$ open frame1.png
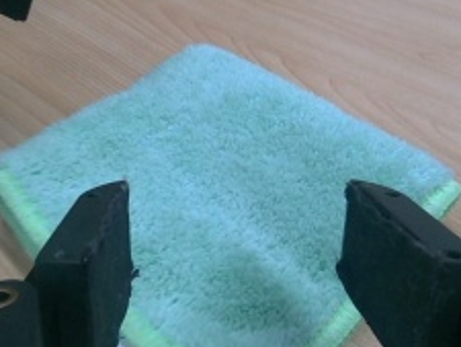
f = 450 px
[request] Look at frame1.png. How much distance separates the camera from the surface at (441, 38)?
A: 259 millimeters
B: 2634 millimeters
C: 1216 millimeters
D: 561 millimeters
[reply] A: 259 millimeters
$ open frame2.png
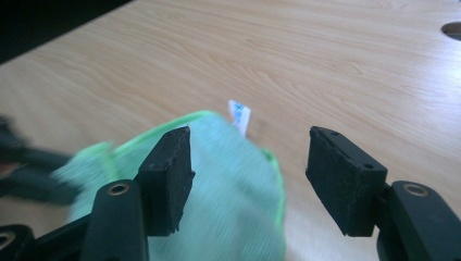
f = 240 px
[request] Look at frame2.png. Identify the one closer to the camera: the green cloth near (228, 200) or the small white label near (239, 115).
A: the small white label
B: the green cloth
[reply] B: the green cloth
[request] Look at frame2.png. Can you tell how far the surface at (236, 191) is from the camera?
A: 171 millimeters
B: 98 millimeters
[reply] A: 171 millimeters
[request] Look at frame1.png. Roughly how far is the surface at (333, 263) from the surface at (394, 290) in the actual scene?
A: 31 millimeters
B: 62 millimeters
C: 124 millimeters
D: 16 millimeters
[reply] B: 62 millimeters
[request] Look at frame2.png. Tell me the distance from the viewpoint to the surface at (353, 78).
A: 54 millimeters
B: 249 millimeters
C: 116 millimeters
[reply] B: 249 millimeters
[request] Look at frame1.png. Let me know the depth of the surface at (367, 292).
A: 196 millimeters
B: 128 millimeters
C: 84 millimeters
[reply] C: 84 millimeters
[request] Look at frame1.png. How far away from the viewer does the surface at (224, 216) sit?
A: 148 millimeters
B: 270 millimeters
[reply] A: 148 millimeters
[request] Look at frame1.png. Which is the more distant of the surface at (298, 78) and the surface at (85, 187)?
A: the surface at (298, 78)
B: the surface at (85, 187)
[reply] A: the surface at (298, 78)
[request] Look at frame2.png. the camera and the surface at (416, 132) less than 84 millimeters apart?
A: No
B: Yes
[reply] A: No
